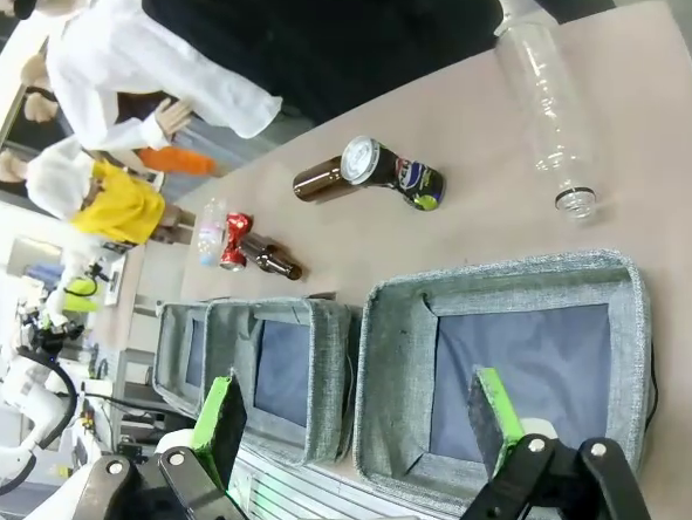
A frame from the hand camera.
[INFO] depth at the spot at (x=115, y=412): 199.2cm.
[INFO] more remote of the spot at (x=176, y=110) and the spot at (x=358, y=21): The spot at (x=176, y=110).
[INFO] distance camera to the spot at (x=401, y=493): 37.8cm.
